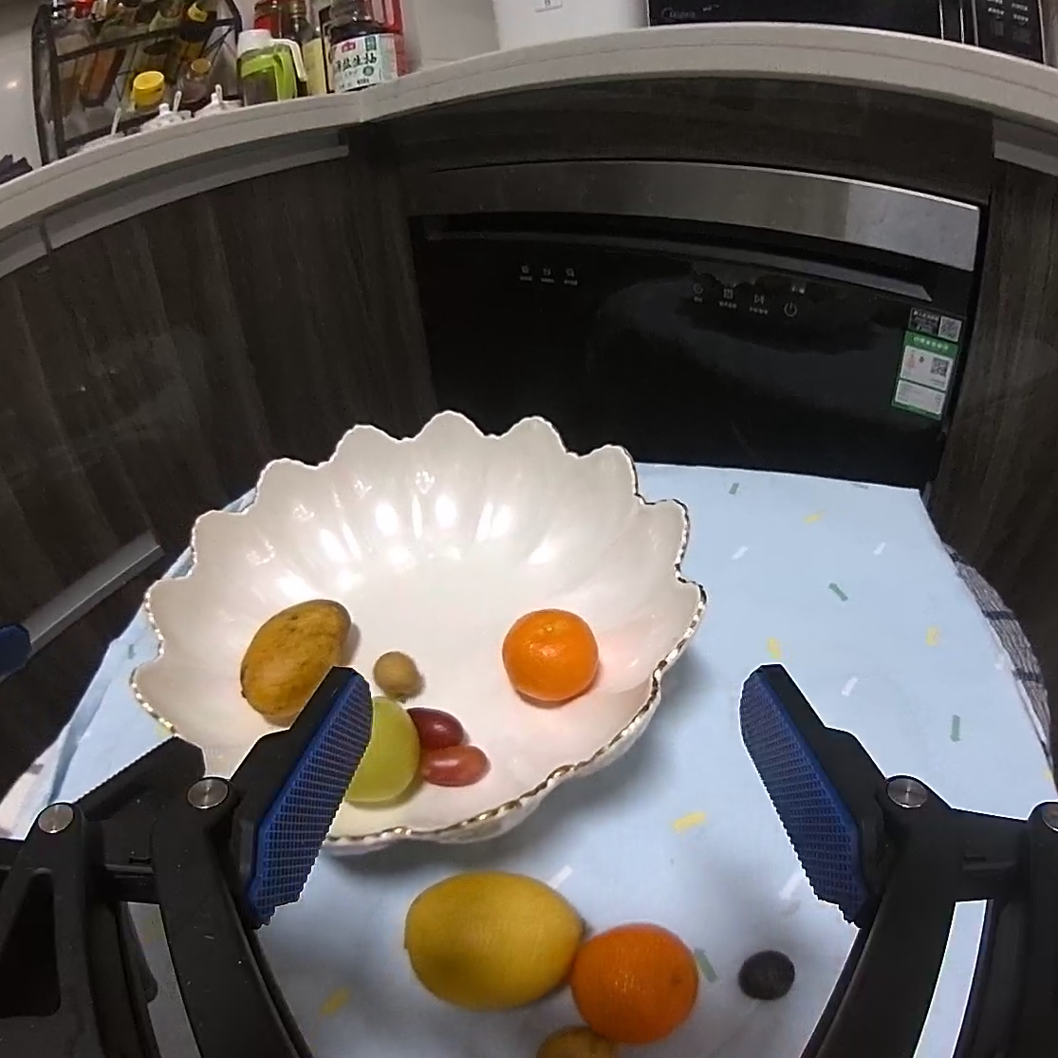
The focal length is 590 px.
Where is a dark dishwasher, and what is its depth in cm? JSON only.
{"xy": [697, 335], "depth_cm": 48.5}
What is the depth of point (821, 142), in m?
0.330
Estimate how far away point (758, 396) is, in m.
0.483
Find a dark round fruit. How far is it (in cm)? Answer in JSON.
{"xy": [767, 973], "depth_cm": 15.2}
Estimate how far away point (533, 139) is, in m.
0.460
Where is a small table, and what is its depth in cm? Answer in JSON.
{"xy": [831, 621], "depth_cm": 29.9}
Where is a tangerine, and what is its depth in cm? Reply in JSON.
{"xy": [551, 657], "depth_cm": 25.4}
